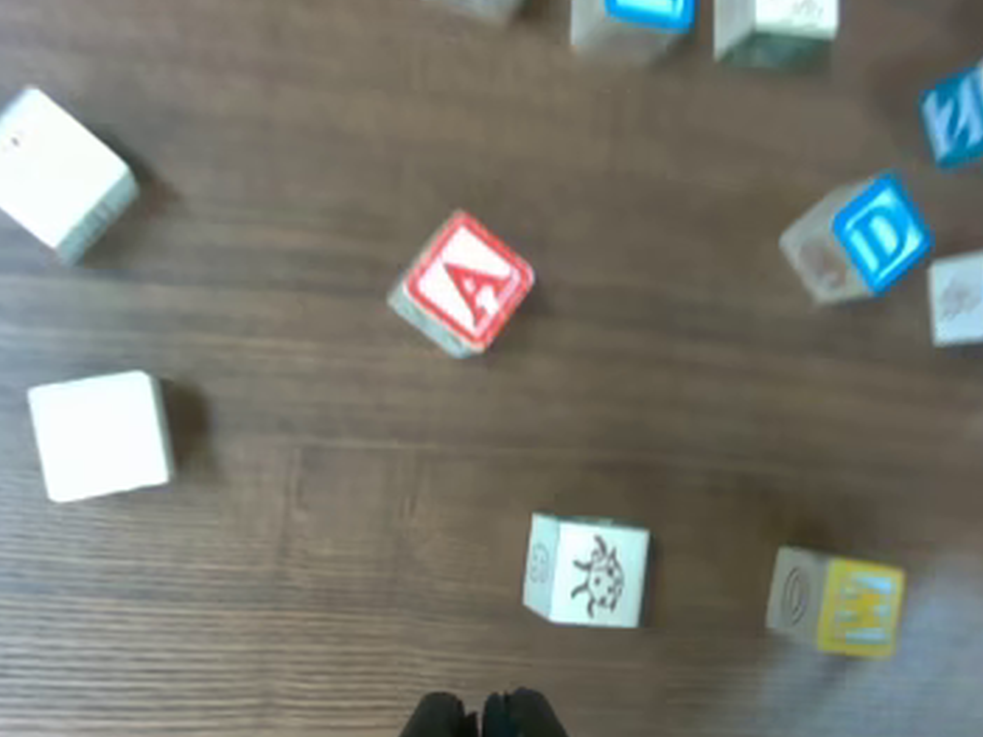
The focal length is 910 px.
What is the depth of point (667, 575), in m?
0.31
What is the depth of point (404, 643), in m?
0.29
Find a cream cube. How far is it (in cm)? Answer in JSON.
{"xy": [43, 166], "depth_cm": 23.8}
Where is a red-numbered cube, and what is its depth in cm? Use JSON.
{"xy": [460, 292], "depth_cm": 26.5}
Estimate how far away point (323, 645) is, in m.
0.28
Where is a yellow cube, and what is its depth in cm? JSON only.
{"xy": [838, 595], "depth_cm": 29.4}
